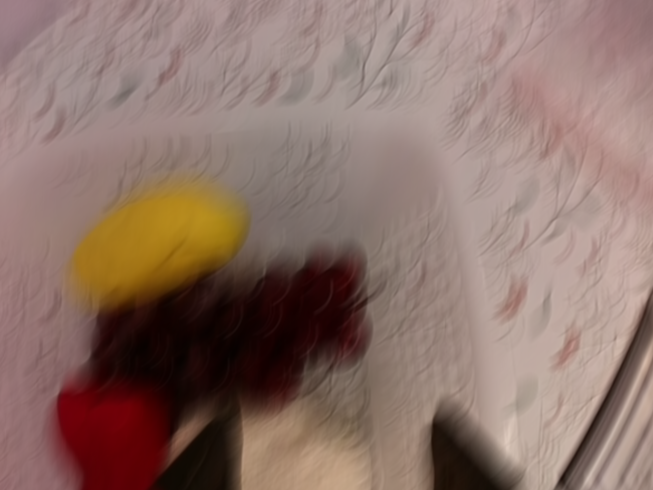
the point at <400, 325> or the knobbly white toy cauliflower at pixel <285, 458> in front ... The knobbly white toy cauliflower at pixel <285, 458>
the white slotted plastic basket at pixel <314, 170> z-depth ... 7.8 inches
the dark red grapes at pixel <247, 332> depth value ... 7.5 inches
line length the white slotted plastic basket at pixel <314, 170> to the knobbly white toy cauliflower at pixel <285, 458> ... 5.8 inches
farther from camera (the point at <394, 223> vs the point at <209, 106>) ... The point at <394, 223>
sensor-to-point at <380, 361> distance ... 9.1 inches
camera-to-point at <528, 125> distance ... 11.7 inches
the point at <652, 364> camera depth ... 9.4 inches
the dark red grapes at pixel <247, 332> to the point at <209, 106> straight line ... 4.5 inches
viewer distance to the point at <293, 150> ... 7.3 inches
